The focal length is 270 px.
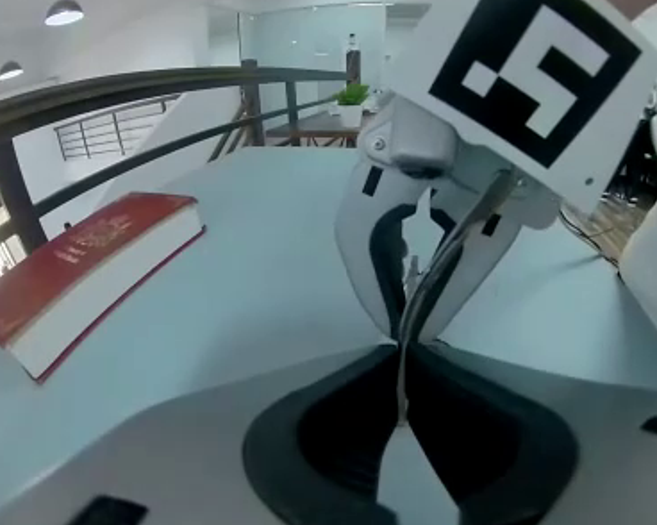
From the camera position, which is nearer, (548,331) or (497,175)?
(497,175)

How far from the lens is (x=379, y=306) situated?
0.16 m

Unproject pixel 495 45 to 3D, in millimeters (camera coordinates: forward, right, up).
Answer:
(66, 57, 80)

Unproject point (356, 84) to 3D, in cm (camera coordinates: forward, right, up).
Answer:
(103.3, 8.9, 78.0)

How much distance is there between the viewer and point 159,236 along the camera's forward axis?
0.32 m

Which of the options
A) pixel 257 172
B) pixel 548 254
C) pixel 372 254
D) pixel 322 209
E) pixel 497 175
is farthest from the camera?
pixel 257 172

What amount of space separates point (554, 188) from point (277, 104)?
471.3 centimetres

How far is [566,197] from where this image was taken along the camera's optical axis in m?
0.08

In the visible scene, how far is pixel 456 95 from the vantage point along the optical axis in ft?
0.27

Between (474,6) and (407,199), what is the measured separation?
0.307 ft

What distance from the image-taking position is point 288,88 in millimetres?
1476

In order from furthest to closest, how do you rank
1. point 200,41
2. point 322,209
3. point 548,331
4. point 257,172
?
point 200,41 > point 257,172 > point 322,209 > point 548,331

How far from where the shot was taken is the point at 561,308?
0.623ft

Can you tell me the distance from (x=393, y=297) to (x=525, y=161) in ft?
0.35

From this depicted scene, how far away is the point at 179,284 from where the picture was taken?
29.7cm

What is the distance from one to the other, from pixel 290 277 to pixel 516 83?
0.26 metres

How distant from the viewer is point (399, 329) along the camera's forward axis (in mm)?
164

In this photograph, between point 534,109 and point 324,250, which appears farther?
point 324,250

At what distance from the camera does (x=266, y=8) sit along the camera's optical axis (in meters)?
3.82

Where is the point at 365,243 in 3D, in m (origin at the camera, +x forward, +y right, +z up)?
(0.149, 0.020, 0.010)

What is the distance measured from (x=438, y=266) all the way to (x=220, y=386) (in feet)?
0.57

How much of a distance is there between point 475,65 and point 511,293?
0.22 meters

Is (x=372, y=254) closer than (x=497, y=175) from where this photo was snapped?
No
